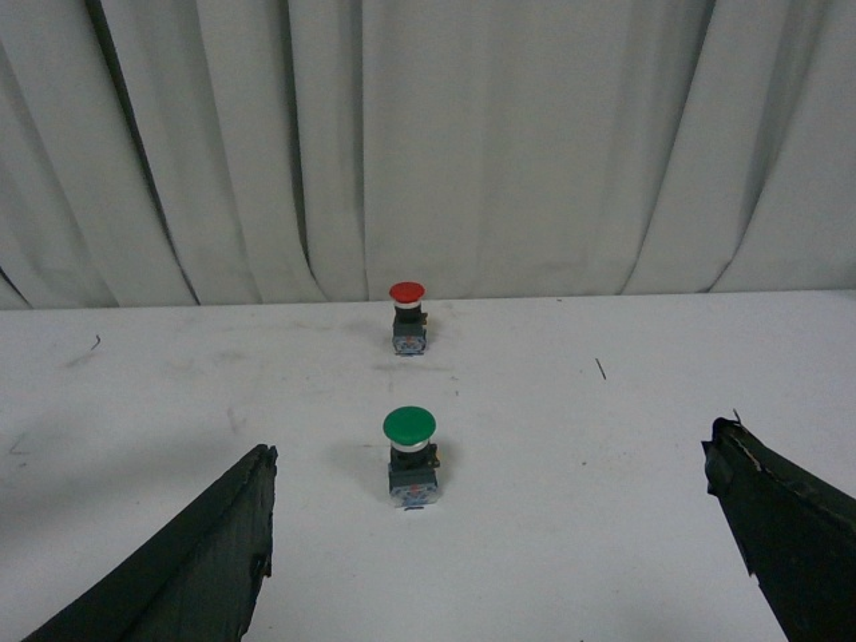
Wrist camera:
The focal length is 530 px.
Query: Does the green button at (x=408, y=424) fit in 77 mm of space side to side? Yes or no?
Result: Yes
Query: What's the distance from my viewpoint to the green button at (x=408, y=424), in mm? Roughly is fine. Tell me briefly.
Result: 378 mm.
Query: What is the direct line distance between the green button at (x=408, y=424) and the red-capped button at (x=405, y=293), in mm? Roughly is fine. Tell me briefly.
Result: roughly 215 mm
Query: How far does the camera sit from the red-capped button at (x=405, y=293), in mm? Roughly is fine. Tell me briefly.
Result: 566 mm or so.
